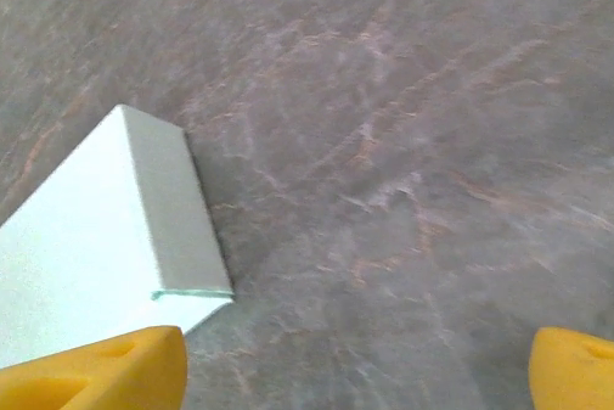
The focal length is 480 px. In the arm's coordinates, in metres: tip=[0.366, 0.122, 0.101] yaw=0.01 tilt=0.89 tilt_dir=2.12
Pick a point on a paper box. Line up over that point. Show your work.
Paper box: at (79, 240)
Where the gripper would land: (491, 330)
Gap right in the image ≈ -0.180 m
Gap up in the image ≈ 0.038 m
Image right, in the arm's axes = (cos(yaw), sin(yaw)) = (cos(0.01), sin(0.01)) = (1.000, 0.010)
Image up, in the arm's axes = (-sin(yaw), cos(yaw)) = (-0.010, 1.000)
Move = gap right · image right + gap up · image up = -0.180 · (1.000, 0.010) + 0.038 · (-0.010, 1.000) = (-0.180, 0.036) m
Target = tip + move = (0.366, 0.122) + (-0.180, 0.036) = (0.186, 0.158) m
Length of the move = √((-0.180)² + 0.036²) = 0.184 m
Lined up before moving (within 0.02 m)? 0.184 ≥ 0.02, so no
